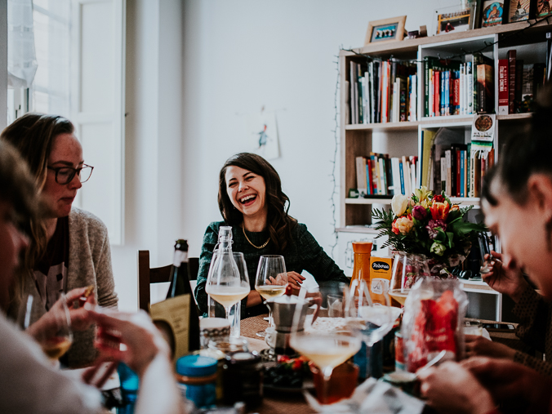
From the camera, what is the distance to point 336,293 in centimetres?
107

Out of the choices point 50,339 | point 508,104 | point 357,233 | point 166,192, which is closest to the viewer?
point 50,339

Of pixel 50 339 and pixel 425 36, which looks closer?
pixel 50 339

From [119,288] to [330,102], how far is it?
7.19ft

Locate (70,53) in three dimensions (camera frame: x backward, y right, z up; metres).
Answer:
(-3.45, -1.56, 1.16)

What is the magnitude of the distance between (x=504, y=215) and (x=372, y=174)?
2.12m

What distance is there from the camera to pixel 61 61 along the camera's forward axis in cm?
333

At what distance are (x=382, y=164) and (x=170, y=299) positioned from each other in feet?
7.45

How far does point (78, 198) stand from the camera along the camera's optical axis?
352 cm

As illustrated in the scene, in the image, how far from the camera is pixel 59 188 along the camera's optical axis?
1.46 m

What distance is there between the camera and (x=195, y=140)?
383cm

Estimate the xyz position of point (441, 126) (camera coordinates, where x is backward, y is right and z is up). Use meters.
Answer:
(-2.72, 0.99, 0.48)

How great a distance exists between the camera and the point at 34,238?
135cm

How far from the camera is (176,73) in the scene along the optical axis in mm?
3752

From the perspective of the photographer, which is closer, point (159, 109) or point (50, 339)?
point (50, 339)

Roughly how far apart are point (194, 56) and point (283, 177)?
130 cm

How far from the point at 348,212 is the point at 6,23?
2.14m

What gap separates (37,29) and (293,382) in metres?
3.20

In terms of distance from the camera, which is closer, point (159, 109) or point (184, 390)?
point (184, 390)

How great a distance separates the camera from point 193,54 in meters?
3.80

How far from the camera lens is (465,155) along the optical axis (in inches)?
105

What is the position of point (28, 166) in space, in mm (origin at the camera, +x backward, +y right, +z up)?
(-1430, -776, 126)

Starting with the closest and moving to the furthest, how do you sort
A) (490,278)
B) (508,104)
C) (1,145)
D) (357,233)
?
(1,145) → (490,278) → (508,104) → (357,233)
